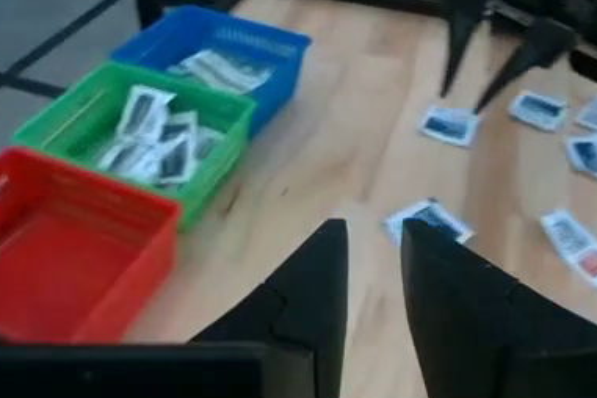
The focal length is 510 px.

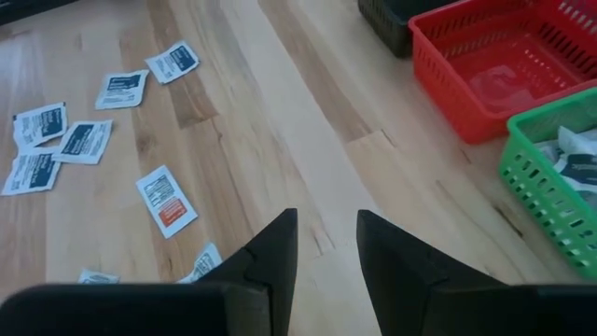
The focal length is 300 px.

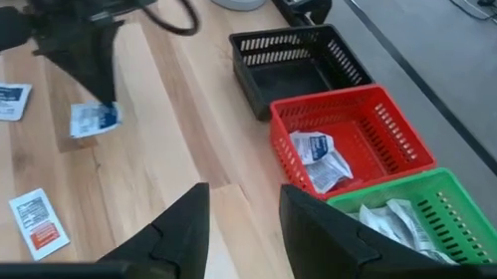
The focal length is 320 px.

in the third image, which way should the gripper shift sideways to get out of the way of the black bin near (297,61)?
left
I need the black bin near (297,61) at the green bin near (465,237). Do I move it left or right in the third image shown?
right
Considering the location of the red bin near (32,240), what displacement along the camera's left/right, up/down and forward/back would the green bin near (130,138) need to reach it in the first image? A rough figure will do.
left by 6cm, down by 8cm, back by 5cm
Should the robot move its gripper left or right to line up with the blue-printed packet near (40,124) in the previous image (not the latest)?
left
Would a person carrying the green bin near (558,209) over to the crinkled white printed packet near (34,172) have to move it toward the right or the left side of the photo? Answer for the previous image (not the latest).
left
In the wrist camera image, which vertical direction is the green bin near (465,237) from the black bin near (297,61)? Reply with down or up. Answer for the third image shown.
down
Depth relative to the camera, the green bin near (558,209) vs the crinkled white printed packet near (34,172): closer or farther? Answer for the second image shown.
closer
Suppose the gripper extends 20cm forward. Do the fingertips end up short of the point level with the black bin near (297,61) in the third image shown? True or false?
true
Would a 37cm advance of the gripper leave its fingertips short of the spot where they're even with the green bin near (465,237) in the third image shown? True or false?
false
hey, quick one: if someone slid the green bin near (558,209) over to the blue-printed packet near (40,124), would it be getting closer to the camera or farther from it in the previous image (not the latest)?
farther
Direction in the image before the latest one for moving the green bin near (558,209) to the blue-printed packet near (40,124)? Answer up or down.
up
